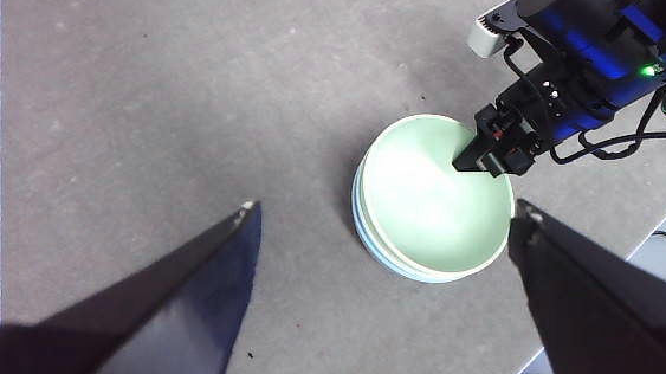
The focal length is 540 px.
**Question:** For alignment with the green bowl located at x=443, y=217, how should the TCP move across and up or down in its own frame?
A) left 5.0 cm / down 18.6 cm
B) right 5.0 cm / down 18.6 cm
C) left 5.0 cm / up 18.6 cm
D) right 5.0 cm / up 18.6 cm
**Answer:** B

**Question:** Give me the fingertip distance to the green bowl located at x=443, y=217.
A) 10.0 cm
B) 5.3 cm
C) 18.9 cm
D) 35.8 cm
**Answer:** D

